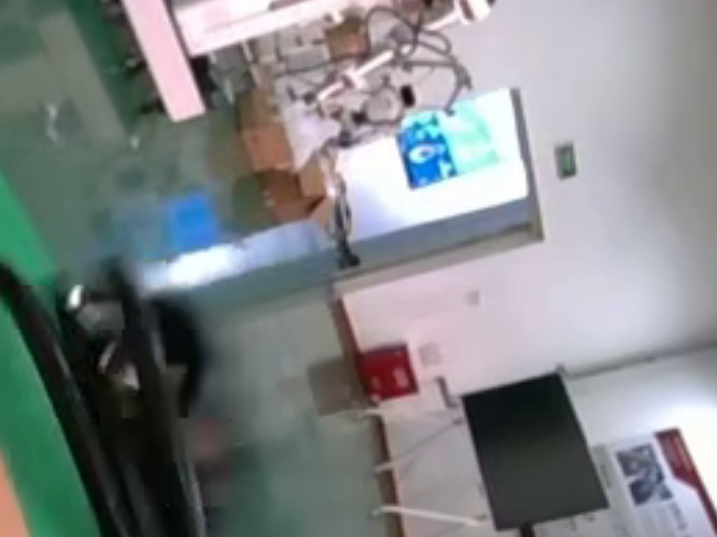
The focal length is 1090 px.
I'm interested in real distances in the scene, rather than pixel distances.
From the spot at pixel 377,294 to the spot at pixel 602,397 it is 3.8 ft.
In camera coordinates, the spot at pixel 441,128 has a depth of 16.5 ft.
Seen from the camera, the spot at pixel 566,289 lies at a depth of 17.2 ft.
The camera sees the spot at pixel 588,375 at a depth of 17.7 ft.
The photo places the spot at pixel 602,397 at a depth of 17.3 ft.
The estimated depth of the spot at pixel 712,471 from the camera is 16.2 ft.
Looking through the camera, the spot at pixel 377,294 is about 17.1 ft away.
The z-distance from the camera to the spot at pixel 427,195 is 16.7 ft.
